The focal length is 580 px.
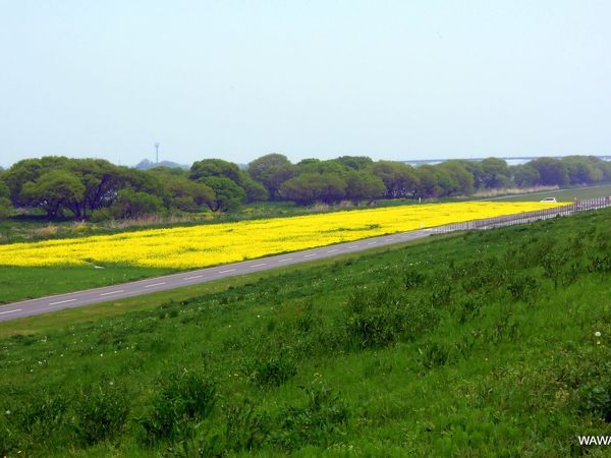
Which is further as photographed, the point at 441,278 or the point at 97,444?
the point at 441,278

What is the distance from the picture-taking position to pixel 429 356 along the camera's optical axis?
969 cm

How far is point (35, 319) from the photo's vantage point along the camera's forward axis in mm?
28407

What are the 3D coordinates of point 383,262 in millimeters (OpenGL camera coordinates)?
(4288, -1826, -31969)

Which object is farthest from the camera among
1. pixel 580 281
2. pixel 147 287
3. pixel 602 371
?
pixel 147 287

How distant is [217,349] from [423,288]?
248 inches

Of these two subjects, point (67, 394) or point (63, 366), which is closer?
point (67, 394)

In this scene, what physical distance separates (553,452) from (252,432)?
11.3 ft

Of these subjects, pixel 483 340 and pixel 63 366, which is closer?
pixel 483 340

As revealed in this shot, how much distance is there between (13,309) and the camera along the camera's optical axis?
31.6 metres

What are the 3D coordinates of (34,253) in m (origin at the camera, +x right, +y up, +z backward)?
(-25.42, -2.34, -54.05)

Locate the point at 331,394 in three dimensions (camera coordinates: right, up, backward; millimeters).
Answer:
(371, -2367, -8293)

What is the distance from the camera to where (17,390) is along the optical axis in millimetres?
12940

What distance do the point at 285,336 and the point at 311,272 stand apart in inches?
780

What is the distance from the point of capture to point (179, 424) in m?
7.48

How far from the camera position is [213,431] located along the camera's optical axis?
737cm

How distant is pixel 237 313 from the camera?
62.8 feet

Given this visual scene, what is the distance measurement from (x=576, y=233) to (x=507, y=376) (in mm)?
18935

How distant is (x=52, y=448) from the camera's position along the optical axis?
8.18 metres

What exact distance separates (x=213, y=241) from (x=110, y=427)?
5385 centimetres

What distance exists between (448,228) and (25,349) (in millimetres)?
49899

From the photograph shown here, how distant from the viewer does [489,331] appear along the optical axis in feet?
34.7

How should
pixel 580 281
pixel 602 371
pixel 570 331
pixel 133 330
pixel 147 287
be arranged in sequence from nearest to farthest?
pixel 602 371
pixel 570 331
pixel 580 281
pixel 133 330
pixel 147 287
